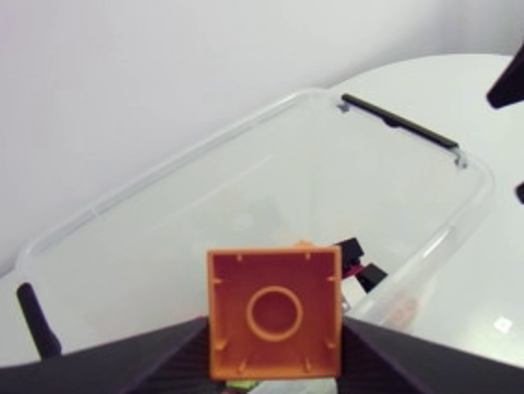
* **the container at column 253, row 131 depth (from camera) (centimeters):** 33.2
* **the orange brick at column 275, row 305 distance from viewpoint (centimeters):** 10.2
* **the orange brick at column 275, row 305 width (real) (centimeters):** 3.2
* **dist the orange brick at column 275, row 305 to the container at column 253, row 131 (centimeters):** 24.7
